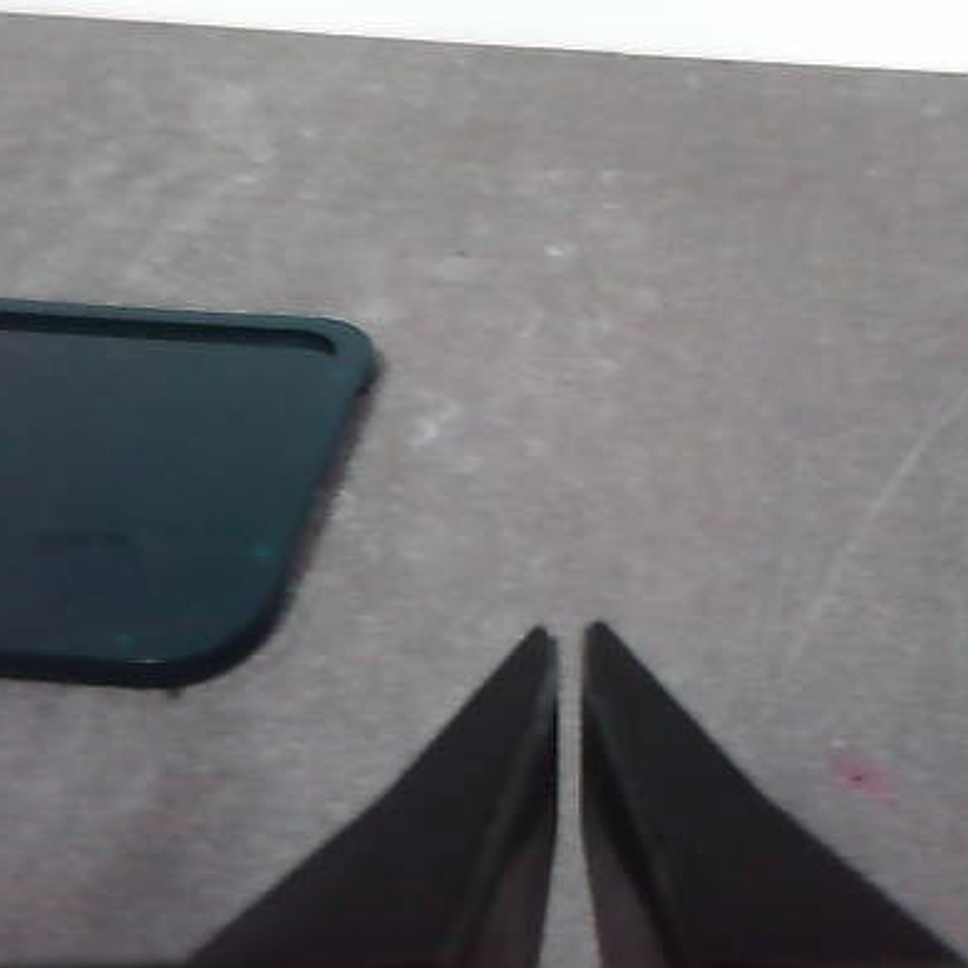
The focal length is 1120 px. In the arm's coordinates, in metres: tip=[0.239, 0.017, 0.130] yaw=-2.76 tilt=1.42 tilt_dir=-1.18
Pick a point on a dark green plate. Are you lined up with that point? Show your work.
Dark green plate: pixel (26, 475)
Going straight down, the gripper lands: below the picture
Error right in the picture ~ -0.157 m
Error up in the picture ~ 0.175 m
Picture right, in the arm's axes = (cos(yaw), sin(yaw)) = (cos(-2.76), sin(-2.76)) = (-0.928, -0.372)
Picture up, in the arm's axes = (-sin(yaw), cos(yaw)) = (0.372, -0.928)
Move = error right * picture right + error up * picture up = -0.157 * (-0.928, -0.372) + 0.175 * (0.372, -0.928) = (0.211, -0.104) m
Target = tip + move = (0.239, 0.017) + (0.211, -0.104) = (0.450, -0.087) m
Distance to move = sqrt(0.211**2 + (-0.104)**2) = 0.235 m
Lined up (within 0.02 m)? 0.235 >= 0.02, so no
